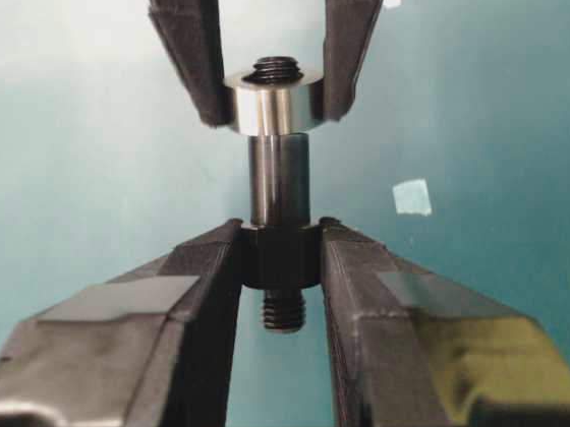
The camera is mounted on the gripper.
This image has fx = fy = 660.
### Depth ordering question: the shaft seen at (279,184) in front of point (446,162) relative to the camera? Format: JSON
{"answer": true}

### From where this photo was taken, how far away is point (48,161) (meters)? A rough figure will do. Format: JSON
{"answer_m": 0.25}

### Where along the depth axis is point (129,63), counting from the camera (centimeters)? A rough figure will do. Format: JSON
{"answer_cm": 26}

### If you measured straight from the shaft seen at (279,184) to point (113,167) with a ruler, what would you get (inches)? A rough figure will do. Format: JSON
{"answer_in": 4}

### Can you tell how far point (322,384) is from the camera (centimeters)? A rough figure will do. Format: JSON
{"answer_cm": 21}

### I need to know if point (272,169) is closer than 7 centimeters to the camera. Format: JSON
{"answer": false}

